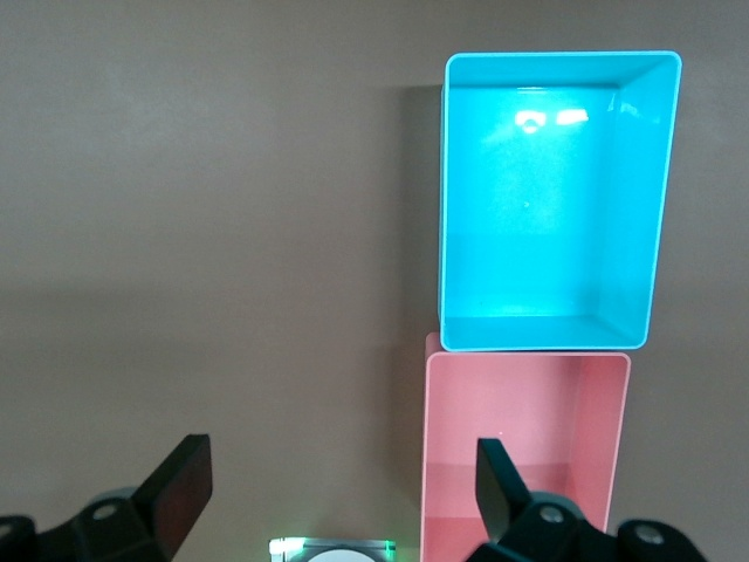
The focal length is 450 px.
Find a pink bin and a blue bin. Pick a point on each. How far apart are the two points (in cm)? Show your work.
Pink bin: pixel (552, 406), depth: about 65.0 cm
Blue bin: pixel (557, 137), depth: about 57.0 cm
Gap in the image plane: about 36.4 cm
Depth gap = 65.0 - 57.0 = 8.0 cm
Distance = sqrt(gap in the image plane^2 + depth gap^2) = sqrt(36.4^2 + 8.0^2) = 37.3 cm
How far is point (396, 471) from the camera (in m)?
0.676
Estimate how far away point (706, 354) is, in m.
0.632
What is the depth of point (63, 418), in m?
0.657
